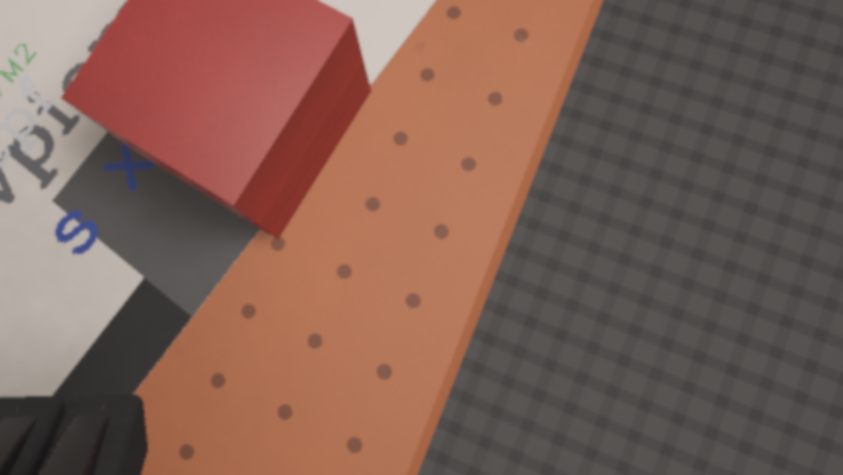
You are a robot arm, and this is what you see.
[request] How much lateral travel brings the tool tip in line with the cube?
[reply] Right 0.02 meters.
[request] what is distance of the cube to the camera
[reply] 0.14 meters.
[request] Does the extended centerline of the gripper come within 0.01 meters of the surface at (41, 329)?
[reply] No.
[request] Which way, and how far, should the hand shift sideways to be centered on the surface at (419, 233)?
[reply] Right 0.06 meters.
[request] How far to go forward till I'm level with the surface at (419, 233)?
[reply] 0.05 meters.
